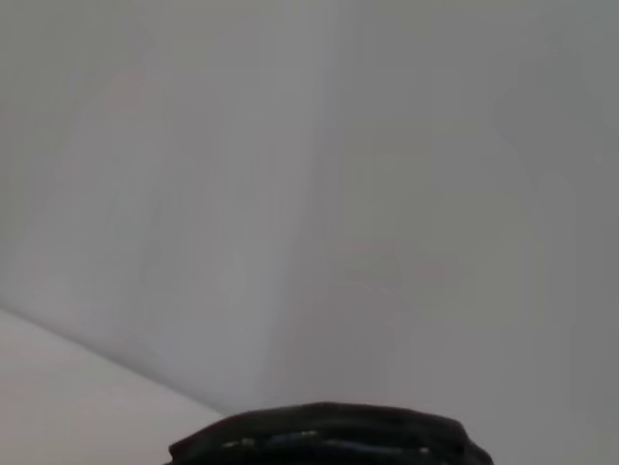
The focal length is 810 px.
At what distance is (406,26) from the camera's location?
554mm

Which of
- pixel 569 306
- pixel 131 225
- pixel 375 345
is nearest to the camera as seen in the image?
pixel 569 306

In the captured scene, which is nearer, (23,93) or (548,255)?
(548,255)

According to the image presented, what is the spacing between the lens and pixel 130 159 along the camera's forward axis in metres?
0.76

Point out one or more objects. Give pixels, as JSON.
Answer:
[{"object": "handle", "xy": [347, 446]}]

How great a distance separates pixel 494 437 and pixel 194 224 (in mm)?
317

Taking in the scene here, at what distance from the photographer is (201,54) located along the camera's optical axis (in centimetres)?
69.4

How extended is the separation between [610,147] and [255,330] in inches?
12.51

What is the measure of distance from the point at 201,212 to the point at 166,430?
18.5cm

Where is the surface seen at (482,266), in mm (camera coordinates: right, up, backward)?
(110, -22, -517)

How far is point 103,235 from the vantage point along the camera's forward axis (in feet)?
2.59

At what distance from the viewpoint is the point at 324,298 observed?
0.61 meters

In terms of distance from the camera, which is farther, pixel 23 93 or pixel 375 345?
pixel 23 93

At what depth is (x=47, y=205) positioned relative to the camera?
848 mm

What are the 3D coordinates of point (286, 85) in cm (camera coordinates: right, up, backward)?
(-1.8, 11.4, -63.0)

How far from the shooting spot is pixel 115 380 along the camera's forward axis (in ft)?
2.33

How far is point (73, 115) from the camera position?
2.676 feet

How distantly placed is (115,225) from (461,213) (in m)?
0.38
